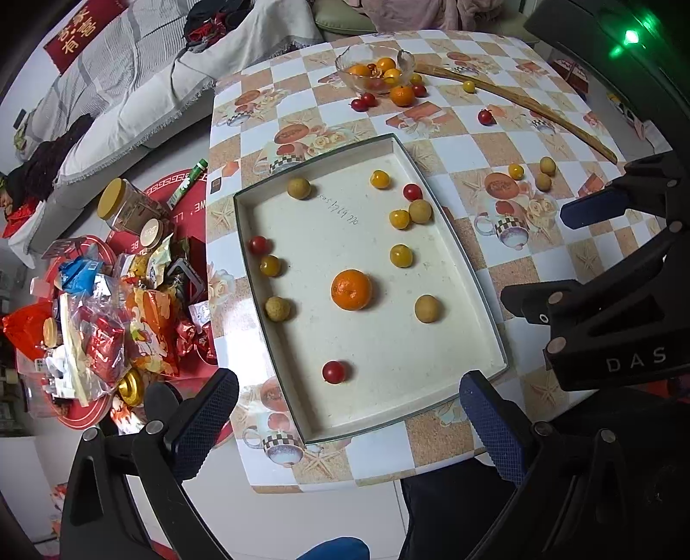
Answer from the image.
Query: Between the tangerine at <351, 289> and the white tray at <388, 366>, what's the distance in centimeters? Round it. Leave out the unit.
Result: 9
Query: Between the yellow tomato at <515, 171> and the lone red tomato at <486, 116>, what's the distance in centimeters? Round it. Leave out the unit.
Result: 10
Query: Between the long curved wooden stick at <539, 107> and pixel <468, 175>, what's the distance in centimeters? Round it. Leave out the unit.
Result: 26
Query: Between pixel <372, 216> and pixel <403, 278>, what's the distance in centimeters? Round it. Leave out the unit.
Result: 8
Query: Between pixel <248, 131> and pixel <376, 402>, what's the distance in centimeters? Round it. Leave out the unit.
Result: 43
Query: Between pixel <131, 366> and pixel <409, 400>, what's the distance in centimeters? Round it. Leave out the unit.
Result: 56
